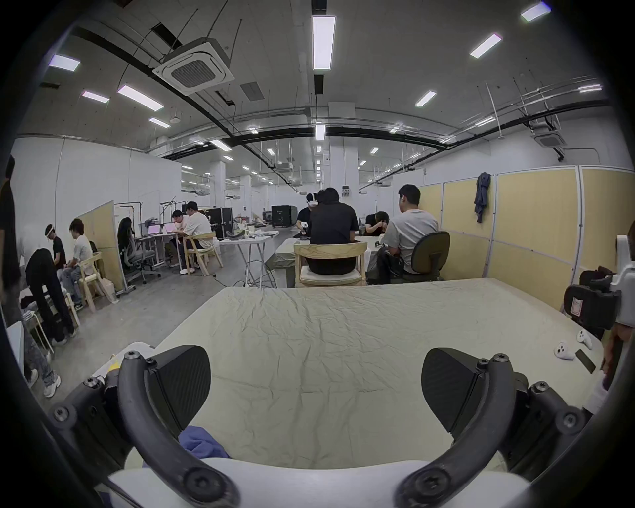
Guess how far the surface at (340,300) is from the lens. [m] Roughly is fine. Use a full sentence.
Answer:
The distance between the lens and the surface at (340,300) is 0.9 m.
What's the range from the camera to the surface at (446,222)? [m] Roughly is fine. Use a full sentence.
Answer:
The surface at (446,222) appears at a camera distance of 2.1 m.
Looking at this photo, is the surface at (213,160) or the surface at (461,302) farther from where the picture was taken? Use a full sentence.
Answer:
From the camera's viewpoint, the farther of the surface at (213,160) and the surface at (461,302) is the surface at (213,160).
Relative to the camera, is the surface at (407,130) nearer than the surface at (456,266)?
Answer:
no
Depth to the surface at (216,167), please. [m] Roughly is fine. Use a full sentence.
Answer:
The range from the camera to the surface at (216,167) is 6.4 m.
